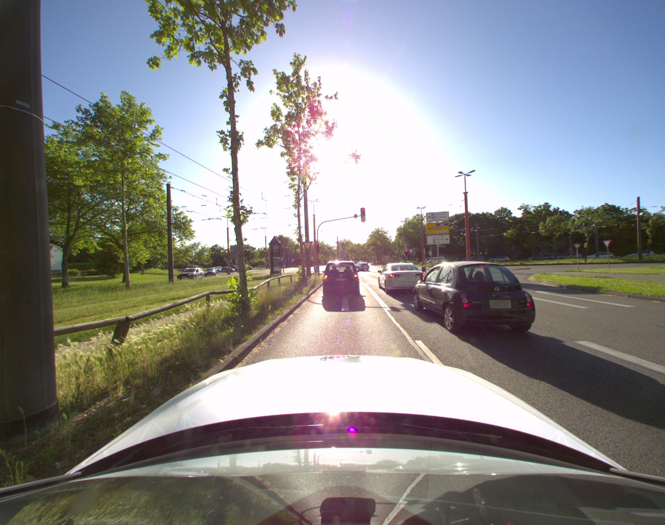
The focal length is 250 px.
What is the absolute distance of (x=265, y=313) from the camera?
6.59 metres

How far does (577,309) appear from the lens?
7307 millimetres

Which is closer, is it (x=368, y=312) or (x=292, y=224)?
(x=368, y=312)

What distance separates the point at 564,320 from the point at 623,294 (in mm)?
6191

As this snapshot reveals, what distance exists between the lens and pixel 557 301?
8.68 meters

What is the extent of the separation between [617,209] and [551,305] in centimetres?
6880

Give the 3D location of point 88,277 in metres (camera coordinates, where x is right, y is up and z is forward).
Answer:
(-37.53, -2.46, 37.52)

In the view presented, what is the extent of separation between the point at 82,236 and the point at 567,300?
44724 mm

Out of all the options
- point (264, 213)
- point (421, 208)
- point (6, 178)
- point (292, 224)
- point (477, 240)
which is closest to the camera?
point (6, 178)

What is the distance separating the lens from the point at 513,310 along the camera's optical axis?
4.93 metres

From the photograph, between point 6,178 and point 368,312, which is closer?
point 6,178

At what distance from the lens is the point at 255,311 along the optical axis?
22.4 feet

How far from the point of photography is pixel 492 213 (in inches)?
2761

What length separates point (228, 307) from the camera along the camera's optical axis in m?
6.88

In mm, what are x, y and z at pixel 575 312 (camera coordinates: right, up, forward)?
(6579, -1410, 6879)

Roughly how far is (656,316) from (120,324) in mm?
11626

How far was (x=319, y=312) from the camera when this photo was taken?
7.75m

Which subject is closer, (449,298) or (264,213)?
(449,298)

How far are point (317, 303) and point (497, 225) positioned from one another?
220ft

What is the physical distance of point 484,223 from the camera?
209 ft

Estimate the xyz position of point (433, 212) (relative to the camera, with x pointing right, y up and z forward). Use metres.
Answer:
(9.81, 4.85, 25.18)

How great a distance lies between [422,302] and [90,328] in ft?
28.4

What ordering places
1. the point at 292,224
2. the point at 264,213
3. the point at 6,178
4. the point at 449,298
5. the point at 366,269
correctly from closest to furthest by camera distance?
the point at 6,178 → the point at 449,298 → the point at 264,213 → the point at 292,224 → the point at 366,269
